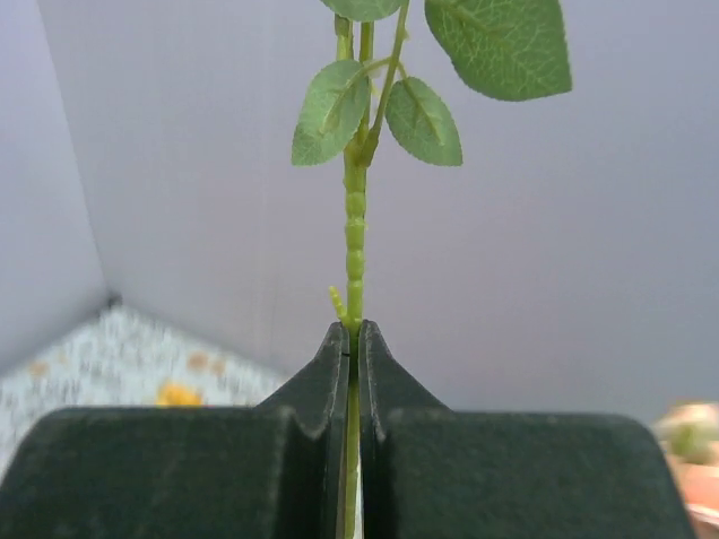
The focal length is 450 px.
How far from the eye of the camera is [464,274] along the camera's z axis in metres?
0.590

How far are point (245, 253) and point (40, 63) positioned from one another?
1.413 feet

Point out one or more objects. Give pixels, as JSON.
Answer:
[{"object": "long green leafy stem", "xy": [355, 224]}]

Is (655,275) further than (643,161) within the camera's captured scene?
Yes

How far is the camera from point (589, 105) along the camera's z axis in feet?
1.464

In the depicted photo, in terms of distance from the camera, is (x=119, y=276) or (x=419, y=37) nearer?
(x=419, y=37)

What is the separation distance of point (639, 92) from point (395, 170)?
0.879 ft

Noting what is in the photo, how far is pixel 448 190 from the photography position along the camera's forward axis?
548 millimetres

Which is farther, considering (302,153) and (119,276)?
(119,276)

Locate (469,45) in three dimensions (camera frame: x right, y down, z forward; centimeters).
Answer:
(2.6, -5.3, 10.4)

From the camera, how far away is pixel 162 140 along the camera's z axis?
0.692 metres

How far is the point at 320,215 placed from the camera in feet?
2.095

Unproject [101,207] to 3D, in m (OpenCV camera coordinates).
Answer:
(-0.480, -0.116, 0.821)

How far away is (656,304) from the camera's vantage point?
508mm

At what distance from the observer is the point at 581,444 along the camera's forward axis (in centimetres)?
3.3

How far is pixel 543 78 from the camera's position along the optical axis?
9.7cm

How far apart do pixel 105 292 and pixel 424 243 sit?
0.718 m

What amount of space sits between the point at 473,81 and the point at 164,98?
66.2cm
